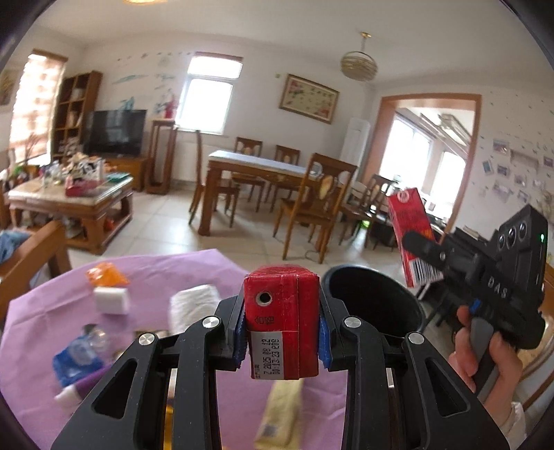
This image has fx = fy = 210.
- ok so point (432, 141) and point (154, 195), which one is further away from the camera in this shot
Tell me briefly.
- point (432, 141)
- How far off is point (321, 144) from whoever took this picture? Tell me briefly.
- About 3.40 m.
- 2 m: is point (201, 81) farther than that from the camera?
- yes
